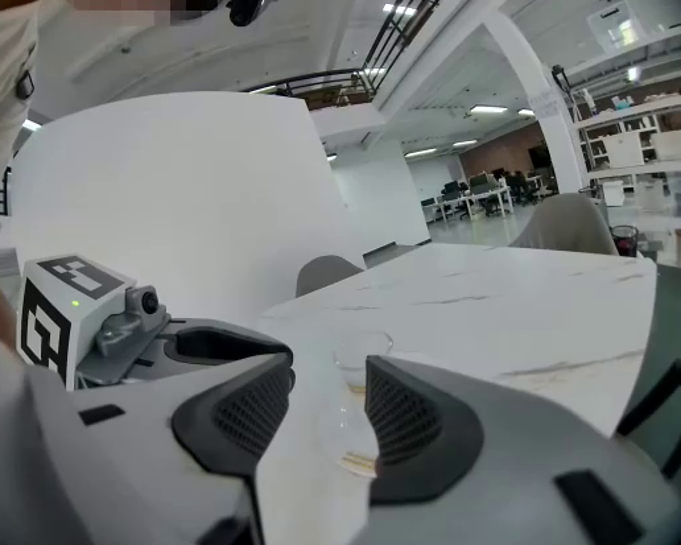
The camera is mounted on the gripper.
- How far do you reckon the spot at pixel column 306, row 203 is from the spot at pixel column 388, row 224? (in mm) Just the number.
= 3533
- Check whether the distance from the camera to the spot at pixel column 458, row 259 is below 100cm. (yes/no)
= Yes.
